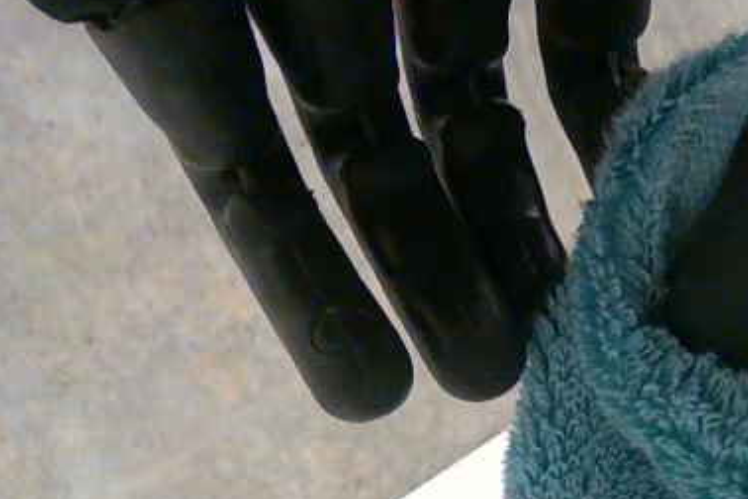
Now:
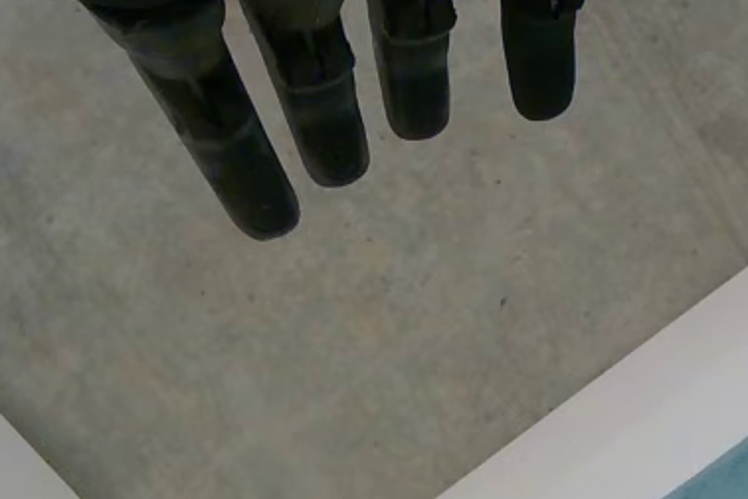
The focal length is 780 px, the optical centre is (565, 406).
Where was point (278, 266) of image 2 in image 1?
[123, 306]
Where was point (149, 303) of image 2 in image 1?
out of view
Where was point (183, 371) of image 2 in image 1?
[1, 418]
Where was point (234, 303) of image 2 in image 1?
[68, 345]
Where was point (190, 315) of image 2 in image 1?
[14, 356]
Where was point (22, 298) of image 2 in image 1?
out of view
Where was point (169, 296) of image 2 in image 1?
out of view
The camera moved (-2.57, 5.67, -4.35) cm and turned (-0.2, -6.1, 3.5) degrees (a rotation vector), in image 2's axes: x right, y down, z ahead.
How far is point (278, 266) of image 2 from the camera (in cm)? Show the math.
Match in image 1: (123, 306)
Lens distortion: small
Without the rotation = (123, 306) rotated by (0.2, 6.1, -3.5) degrees = (222, 332)
Parallax in y = 332 - 266 = 66 px
Pixels from centre = 332 - 406 = -74 px
Depth = (focal length × move down - pixels from centre × move ahead) / parallax = (780 × 5.67 - (-74) × (-4.35)) / 66 = (4422.6 - 321.9) / 66 = 4100.7 / 66 = 62.1 cm
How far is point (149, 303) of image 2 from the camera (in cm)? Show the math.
Match in image 1: out of view, so can't triangulate
Depth by eye ≈ 59.5 cm
